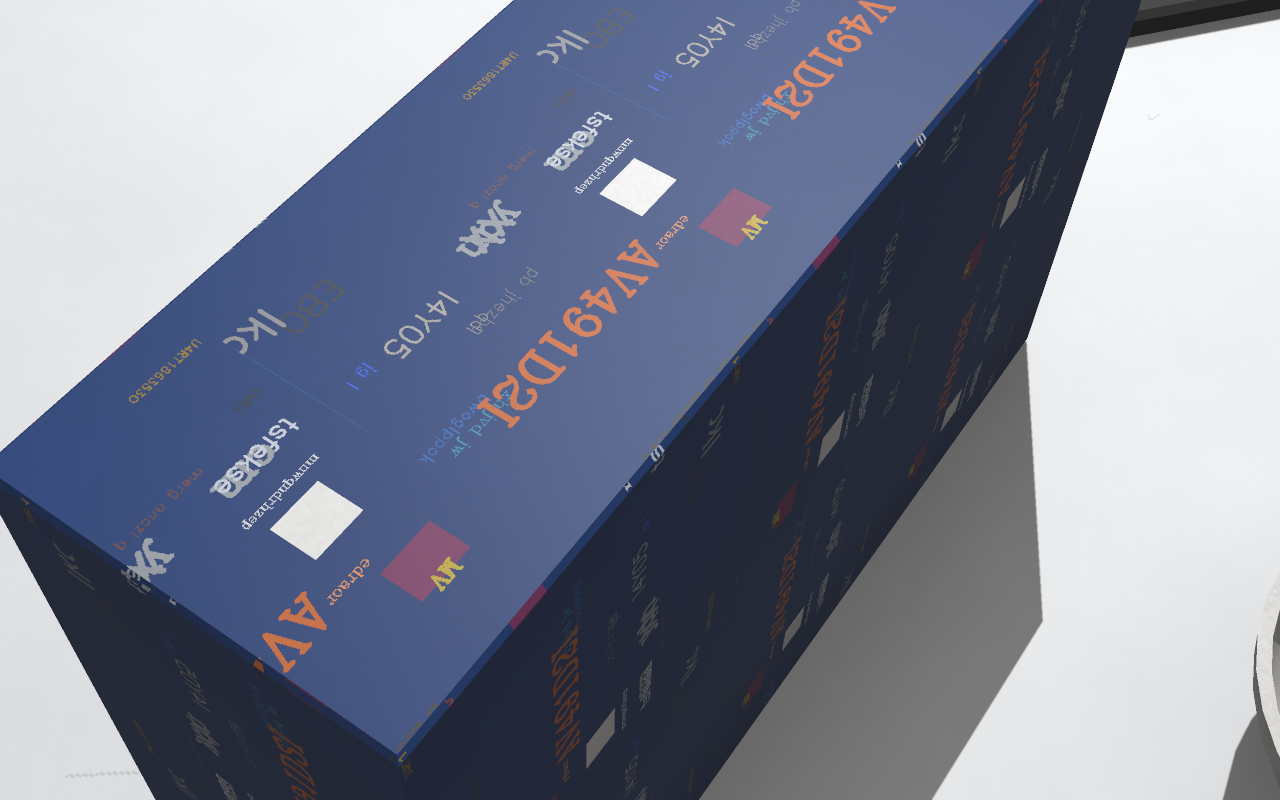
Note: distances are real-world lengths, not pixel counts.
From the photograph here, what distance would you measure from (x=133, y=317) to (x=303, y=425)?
0.225 meters

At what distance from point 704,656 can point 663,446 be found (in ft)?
0.276

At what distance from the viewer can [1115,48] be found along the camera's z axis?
329mm

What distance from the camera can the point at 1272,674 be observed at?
33.7 centimetres

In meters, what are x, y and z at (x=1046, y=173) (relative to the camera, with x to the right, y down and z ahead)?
(0.082, -0.045, 0.331)

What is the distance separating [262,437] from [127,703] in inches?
2.45

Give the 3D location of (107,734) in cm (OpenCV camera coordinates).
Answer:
(-11.2, 7.0, 34.7)

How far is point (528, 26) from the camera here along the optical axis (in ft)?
0.827

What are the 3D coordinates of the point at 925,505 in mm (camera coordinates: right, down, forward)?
(67, 25, 386)

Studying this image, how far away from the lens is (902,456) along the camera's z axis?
1.141 feet

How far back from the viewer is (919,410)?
1.112ft

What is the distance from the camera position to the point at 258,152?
449 millimetres

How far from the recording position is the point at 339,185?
232mm

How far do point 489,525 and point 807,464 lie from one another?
9.1cm

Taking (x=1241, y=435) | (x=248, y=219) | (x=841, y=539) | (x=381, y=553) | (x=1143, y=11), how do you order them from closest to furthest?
(x=381, y=553) < (x=841, y=539) < (x=1241, y=435) < (x=248, y=219) < (x=1143, y=11)

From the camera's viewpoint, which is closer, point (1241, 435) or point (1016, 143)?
point (1016, 143)

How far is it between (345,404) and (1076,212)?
284mm

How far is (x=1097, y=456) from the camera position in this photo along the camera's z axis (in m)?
0.395

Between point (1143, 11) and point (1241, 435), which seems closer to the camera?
point (1241, 435)

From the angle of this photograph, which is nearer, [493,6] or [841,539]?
[841,539]

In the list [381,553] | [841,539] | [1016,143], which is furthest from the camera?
[841,539]

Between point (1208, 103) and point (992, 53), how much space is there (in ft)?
0.802

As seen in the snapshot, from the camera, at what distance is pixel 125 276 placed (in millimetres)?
422
